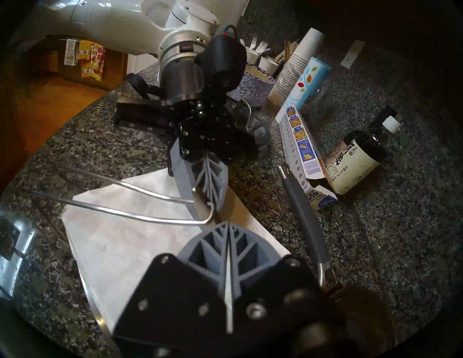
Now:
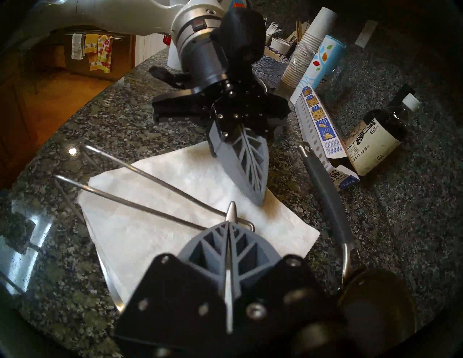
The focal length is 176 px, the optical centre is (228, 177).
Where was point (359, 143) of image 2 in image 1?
[338, 163]
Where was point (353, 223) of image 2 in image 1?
[331, 241]
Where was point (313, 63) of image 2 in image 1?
[298, 84]
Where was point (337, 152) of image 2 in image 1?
[315, 173]
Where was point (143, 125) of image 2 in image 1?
[129, 141]
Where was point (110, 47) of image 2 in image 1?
[102, 55]
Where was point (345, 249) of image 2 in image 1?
[321, 269]
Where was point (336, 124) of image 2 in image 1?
[318, 143]
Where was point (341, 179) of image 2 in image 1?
[320, 199]
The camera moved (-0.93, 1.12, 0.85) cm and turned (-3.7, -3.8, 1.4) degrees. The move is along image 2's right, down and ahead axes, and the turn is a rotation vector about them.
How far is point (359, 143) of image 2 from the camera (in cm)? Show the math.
Match in image 1: (338, 163)
Lens distortion: too large to triangulate
Depth ≈ 31.0 cm
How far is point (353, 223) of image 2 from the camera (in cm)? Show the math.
Match in image 1: (331, 241)
Lens distortion: too large to triangulate
Depth ≈ 28.3 cm
